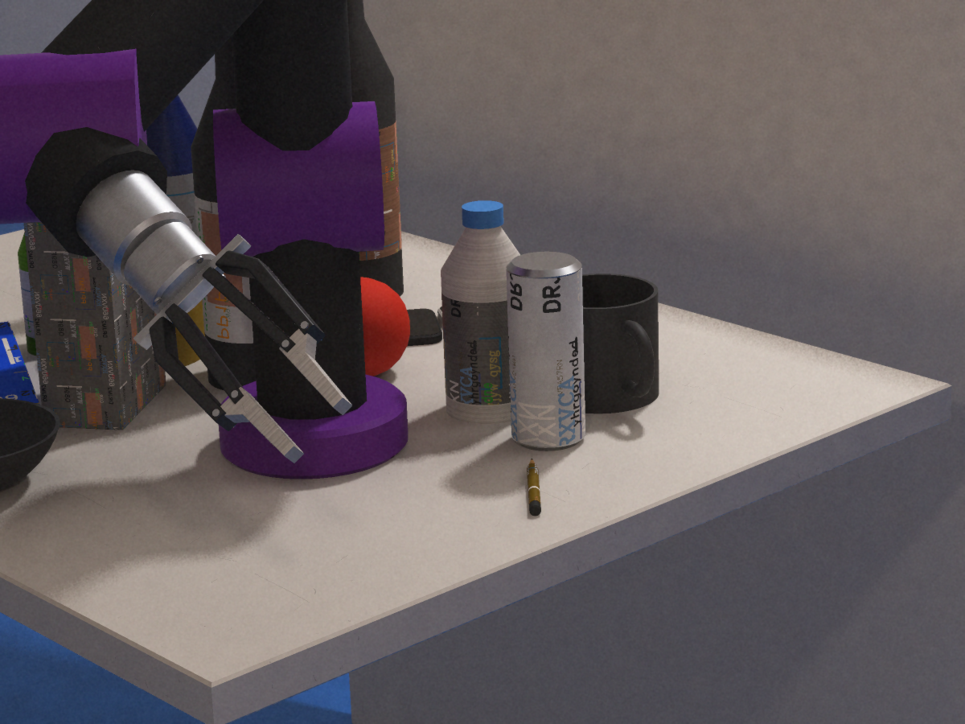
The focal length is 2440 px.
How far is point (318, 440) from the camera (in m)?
1.681
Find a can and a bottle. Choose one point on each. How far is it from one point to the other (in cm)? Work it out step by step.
Can: at (546, 350), depth ≈ 170.0 cm
Bottle: at (478, 318), depth ≈ 175.8 cm
Difference across the image ≈ 5.3 cm
Depth difference = 175.8 - 170.0 = 5.8 cm
Distance = √(difference across the image² + depth difference²) = √(5.3² + 5.8²) = 7.9 cm
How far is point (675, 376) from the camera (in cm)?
187.0
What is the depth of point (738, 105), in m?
2.110
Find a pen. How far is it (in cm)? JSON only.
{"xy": [533, 489], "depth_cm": 164.1}
